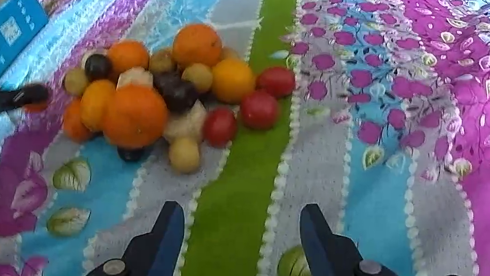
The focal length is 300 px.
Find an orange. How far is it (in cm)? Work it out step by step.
Pixel: (198, 44)
Opposite edges: (172, 47), (221, 44)
Size in pixels = √((221 − 172)² + (47 − 44)²) = 49 px
Actual size ≈ 4.0 cm
Depth = focal length × actual size ÷ size in pixels = 300 × 4.0 ÷ 49 = 24.5 cm
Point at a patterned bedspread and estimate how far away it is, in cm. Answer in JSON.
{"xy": [408, 4], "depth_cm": 31.8}
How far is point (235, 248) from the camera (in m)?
0.169
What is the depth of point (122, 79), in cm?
21.6
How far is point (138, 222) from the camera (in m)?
0.175
